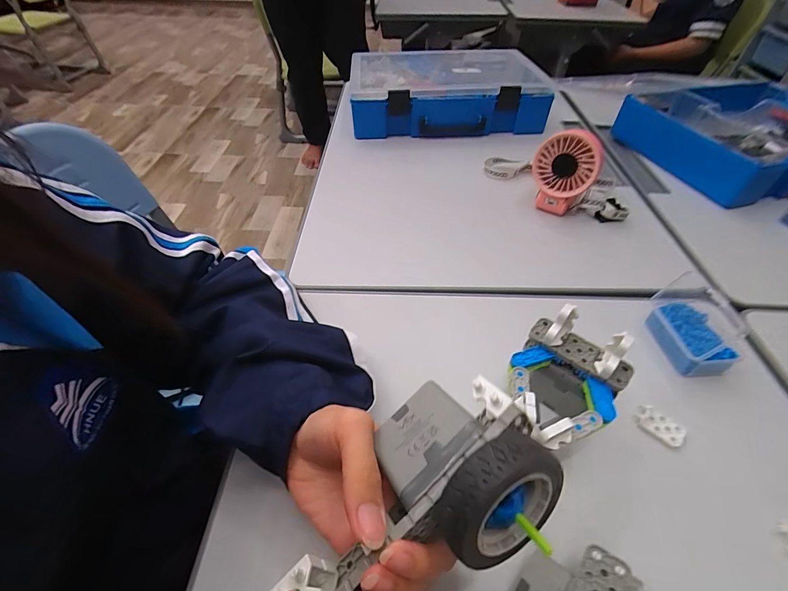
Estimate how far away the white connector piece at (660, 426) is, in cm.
31.8
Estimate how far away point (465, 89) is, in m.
0.713
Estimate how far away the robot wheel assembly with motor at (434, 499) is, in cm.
17.0
